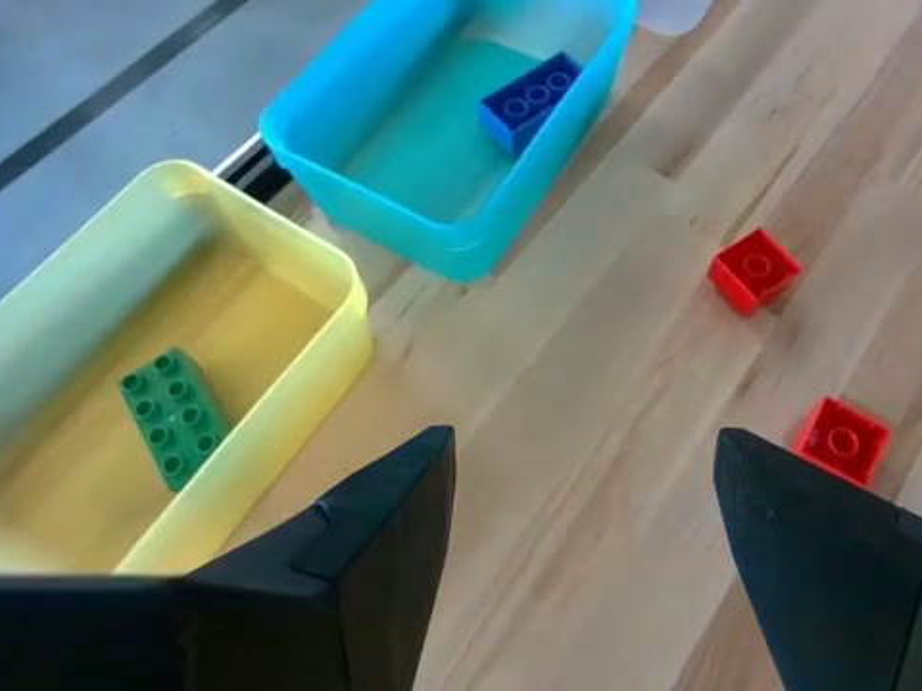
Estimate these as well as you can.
Prompt: Operator question: is the red block at 755,269 on the right of the gripper?
Response: Yep

Prompt: In tool terms, how much left/right and up/down until the tool tip points at the blue brick?
Response: 2.4 centimetres left, 6.5 centimetres up

Prompt: How far away along the pointing direction is the green block at 171,404 from the gripper fingertips?
Response: 16.5 centimetres

Prompt: How far is the fingertip position from the yellow bin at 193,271?
Response: 30.1 centimetres

Prompt: Before grasping the green block at 171,404, should you move the gripper right?
Response: Nope

Prompt: How far must I push the gripper forward so the fingertips line up with the blue brick?
Response: 28.2 centimetres

Prompt: How far does the hand have to reach forward to get level with the red block at 755,269?
Response: 21.8 centimetres

